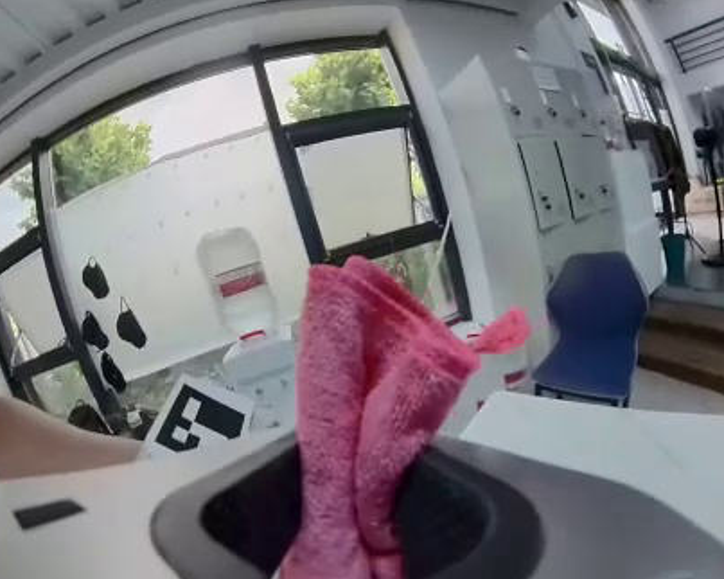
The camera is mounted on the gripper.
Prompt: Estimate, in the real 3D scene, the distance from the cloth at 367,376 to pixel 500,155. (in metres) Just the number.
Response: 1.47

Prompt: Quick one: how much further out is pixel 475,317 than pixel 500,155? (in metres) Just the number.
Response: 0.66

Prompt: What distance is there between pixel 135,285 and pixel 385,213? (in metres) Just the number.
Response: 1.70

